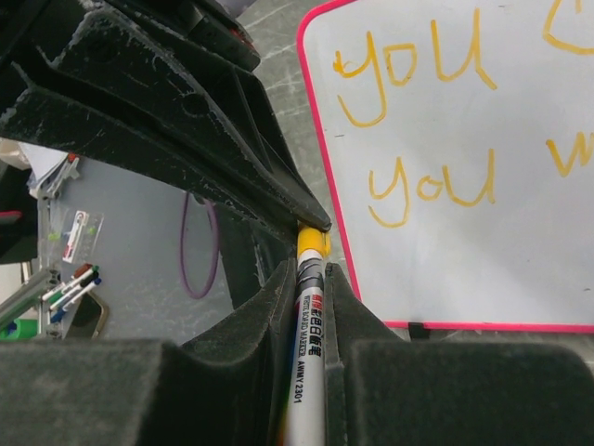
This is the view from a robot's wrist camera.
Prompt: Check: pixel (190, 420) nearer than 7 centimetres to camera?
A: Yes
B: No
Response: A

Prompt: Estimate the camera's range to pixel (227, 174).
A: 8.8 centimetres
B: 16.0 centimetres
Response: B

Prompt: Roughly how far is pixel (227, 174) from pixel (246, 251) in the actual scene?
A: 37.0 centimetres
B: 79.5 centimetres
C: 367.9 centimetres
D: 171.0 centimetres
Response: A

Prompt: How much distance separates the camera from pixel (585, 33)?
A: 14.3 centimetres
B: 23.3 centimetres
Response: B

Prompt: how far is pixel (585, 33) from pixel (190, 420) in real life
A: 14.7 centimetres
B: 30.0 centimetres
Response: B

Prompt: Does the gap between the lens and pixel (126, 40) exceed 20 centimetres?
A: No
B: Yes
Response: A

